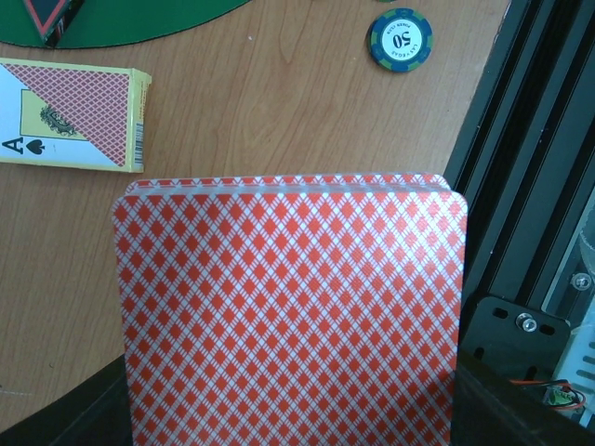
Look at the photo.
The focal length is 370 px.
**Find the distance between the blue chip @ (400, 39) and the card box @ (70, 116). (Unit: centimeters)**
22 cm

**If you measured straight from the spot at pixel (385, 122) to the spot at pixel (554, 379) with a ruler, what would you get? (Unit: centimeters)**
21 cm

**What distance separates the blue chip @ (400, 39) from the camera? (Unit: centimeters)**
23 cm

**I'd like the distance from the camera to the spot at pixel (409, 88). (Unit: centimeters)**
24 cm

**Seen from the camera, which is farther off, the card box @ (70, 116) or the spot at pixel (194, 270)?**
the card box @ (70, 116)

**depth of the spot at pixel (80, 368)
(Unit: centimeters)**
26 cm

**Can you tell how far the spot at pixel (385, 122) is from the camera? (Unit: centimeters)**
24 cm

